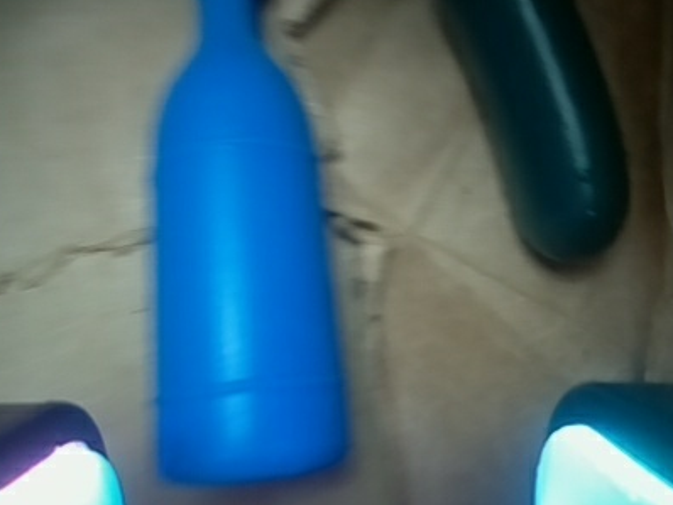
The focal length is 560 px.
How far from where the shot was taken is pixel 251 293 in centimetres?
9.0

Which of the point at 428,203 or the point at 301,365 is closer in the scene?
the point at 301,365

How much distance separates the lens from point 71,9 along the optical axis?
0.411ft

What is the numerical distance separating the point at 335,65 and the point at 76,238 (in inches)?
2.69

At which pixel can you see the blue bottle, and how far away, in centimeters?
(247, 276), 9.0 centimeters

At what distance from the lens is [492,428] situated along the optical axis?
0.365 ft

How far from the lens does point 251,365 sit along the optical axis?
0.282ft

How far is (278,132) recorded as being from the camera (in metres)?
0.101

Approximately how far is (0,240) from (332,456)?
0.285 feet

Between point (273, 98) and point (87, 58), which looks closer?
point (273, 98)

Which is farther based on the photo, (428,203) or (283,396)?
(428,203)

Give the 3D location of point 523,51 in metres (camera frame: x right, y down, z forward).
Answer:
(0.035, -0.037, 0.104)

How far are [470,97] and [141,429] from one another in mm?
100

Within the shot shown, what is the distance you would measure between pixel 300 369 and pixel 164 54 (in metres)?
0.081

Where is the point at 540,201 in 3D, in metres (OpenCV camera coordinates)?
(0.039, -0.010, 0.108)

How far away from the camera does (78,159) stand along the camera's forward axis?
121 millimetres

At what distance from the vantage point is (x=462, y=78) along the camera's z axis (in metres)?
0.125

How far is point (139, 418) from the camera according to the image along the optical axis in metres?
0.112
